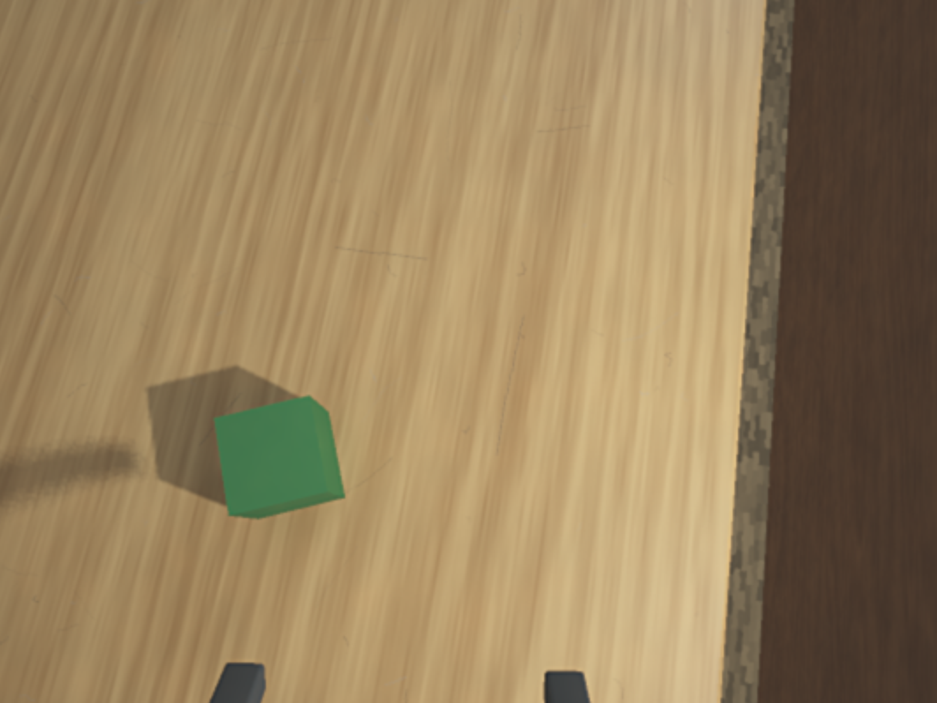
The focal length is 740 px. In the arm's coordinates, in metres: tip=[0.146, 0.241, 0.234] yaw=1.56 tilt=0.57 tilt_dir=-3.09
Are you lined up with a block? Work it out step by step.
Block: at (279, 458)
Going straight down, the gripper lands at: (440, 618)
Gap right in the image ≈ -0.062 m
Gap up in the image ≈ 0.059 m
Image right, in the arm's axes = (cos(yaw), sin(yaw)) = (cos(1.56), sin(1.56)) = (0.011, 1.000)
Image up, in the arm's axes = (-sin(yaw), cos(yaw)) = (-1.000, 0.011)
Move = gap right × image right + gap up × image up = -0.062 × (0.011, 1.000) + 0.059 × (-1.000, 0.011) = (-0.060, -0.061) m
New position = tip + move = (0.146, 0.241) + (-0.060, -0.061) = (0.086, 0.180) m
Length of the move = √((-0.060)² + (-0.061)²) = 0.086 m
Lined up (within 0.02 m)? 0.086 ≥ 0.02, so no
